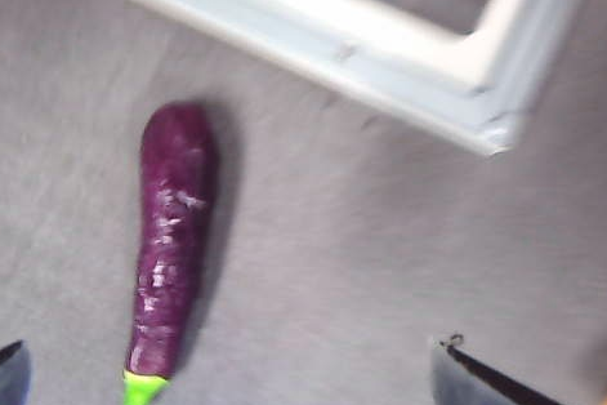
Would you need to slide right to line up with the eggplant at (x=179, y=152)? Nope
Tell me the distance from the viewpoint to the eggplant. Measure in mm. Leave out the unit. 296
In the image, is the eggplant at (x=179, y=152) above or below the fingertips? Above
